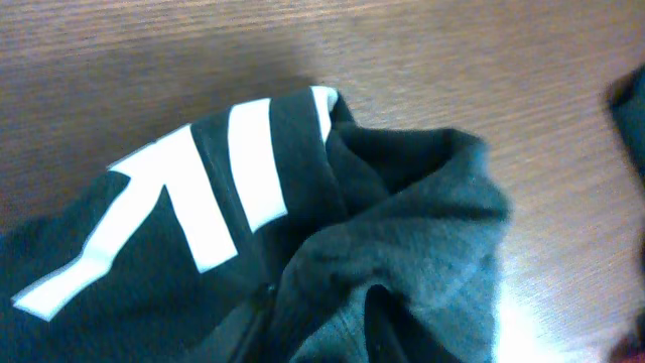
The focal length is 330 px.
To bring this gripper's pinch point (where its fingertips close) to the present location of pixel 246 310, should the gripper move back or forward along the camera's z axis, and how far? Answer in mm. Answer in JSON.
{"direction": "back", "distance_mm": 21}

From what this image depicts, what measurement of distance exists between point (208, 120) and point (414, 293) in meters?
0.104

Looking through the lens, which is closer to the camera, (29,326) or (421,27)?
(29,326)

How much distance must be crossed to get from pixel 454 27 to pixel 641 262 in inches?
10.24

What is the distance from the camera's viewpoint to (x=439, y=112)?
0.190m

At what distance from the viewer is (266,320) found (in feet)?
0.267

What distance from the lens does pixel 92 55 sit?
0.132 meters

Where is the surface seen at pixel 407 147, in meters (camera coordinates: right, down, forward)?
(0.037, -0.014, 0.136)

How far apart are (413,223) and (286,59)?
0.331 ft

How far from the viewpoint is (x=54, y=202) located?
0.430 ft

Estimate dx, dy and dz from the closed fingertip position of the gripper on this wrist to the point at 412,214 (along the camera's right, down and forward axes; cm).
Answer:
(3.1, -2.4, 1.4)

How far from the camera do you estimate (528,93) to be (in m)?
0.213

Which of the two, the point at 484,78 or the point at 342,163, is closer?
the point at 342,163

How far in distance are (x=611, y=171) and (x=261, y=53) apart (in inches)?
10.74

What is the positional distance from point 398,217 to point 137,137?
0.113 meters

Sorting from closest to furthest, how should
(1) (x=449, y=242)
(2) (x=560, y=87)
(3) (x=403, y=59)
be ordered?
(1) (x=449, y=242) < (3) (x=403, y=59) < (2) (x=560, y=87)

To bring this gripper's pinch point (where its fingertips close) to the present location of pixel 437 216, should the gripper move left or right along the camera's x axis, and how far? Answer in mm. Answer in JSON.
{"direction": "right", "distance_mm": 39}

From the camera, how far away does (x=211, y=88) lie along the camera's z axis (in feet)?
0.485

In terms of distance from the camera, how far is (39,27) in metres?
0.125

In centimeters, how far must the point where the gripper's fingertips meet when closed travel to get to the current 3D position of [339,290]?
0.7

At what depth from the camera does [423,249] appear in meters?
0.100

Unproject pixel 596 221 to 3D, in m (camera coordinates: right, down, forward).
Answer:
(0.211, 0.031, 0.247)

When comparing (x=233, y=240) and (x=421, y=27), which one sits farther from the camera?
(x=421, y=27)

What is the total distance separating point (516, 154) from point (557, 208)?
0.189 ft

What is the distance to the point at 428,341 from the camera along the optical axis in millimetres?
61

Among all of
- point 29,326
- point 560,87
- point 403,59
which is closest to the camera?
point 29,326

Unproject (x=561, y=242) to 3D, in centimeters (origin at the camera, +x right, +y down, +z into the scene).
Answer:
(17.6, 4.5, 23.6)
